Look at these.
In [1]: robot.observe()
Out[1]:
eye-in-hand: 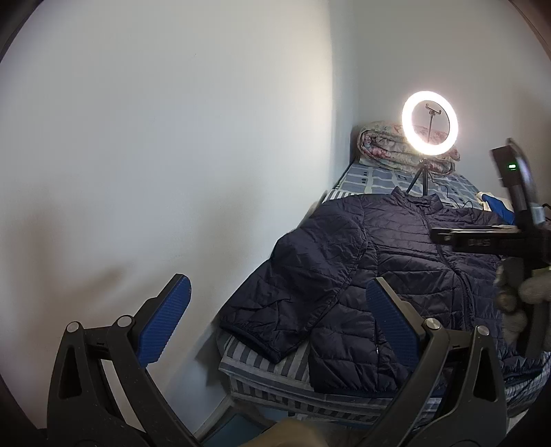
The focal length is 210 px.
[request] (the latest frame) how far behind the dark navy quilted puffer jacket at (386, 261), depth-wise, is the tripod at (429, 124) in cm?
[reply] 23.5
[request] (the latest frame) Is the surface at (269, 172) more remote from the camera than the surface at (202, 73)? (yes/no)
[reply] yes
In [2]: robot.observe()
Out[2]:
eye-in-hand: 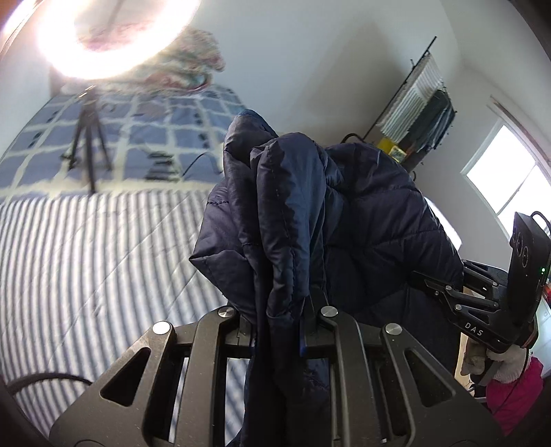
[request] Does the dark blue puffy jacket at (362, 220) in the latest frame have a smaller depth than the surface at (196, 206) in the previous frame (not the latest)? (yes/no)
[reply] yes
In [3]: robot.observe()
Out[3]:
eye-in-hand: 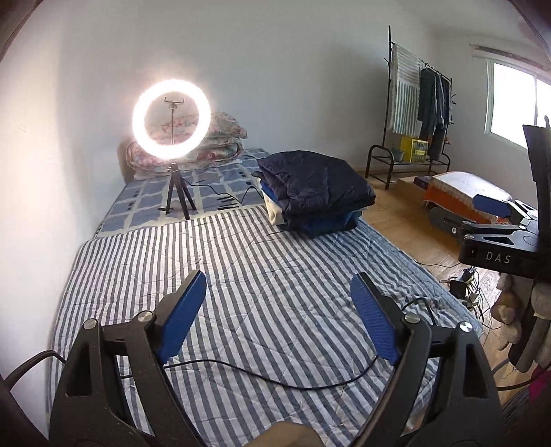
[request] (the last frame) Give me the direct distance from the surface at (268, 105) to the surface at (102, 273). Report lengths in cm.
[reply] 164.7
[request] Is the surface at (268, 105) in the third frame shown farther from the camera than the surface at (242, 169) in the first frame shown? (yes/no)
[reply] yes
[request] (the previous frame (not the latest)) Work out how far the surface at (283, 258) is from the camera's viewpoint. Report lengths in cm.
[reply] 7.1
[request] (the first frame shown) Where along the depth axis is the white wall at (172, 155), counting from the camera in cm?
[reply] 18.4
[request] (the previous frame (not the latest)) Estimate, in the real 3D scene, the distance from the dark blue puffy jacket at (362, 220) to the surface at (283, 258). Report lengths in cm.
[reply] 10.7
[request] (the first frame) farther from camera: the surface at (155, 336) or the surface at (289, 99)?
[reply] surface at (289, 99)
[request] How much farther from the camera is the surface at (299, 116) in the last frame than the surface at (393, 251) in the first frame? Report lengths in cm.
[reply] 130.3
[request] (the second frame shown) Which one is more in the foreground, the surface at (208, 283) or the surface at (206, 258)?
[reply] surface at (206, 258)
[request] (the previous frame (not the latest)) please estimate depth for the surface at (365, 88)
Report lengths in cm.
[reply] 156.5
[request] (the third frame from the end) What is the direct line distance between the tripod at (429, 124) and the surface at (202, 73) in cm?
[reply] 88.3
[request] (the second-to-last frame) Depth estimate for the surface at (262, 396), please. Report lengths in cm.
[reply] 6.7
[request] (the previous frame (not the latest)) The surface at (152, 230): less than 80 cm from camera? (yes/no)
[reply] yes
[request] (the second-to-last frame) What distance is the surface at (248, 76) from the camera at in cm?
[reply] 117.6
